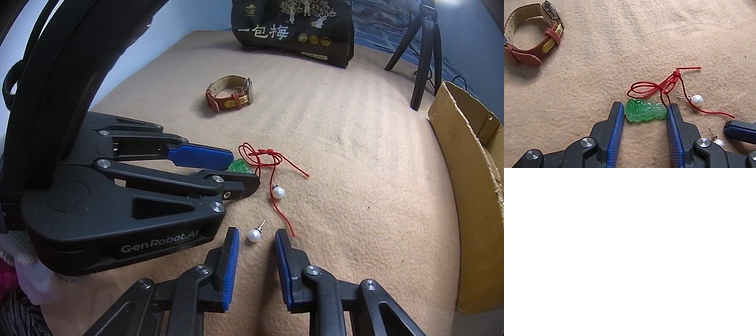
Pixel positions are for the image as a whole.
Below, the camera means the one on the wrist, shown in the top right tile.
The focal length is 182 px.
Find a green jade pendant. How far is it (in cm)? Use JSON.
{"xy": [645, 111], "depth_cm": 12.2}
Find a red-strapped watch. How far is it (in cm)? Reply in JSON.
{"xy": [534, 35], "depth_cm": 14.4}
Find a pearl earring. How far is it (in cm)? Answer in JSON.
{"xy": [696, 99], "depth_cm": 12.5}
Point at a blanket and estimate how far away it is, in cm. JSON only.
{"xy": [643, 0], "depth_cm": 17.6}
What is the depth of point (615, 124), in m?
0.09
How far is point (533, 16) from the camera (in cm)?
15.1
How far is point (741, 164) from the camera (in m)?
0.06
